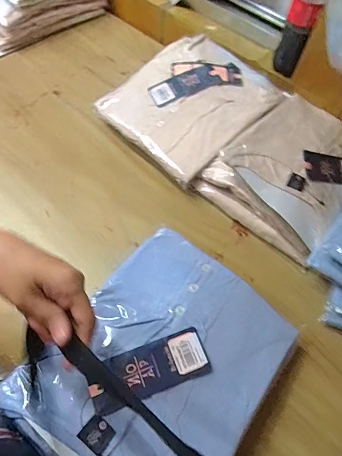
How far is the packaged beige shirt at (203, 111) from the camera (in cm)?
56.8
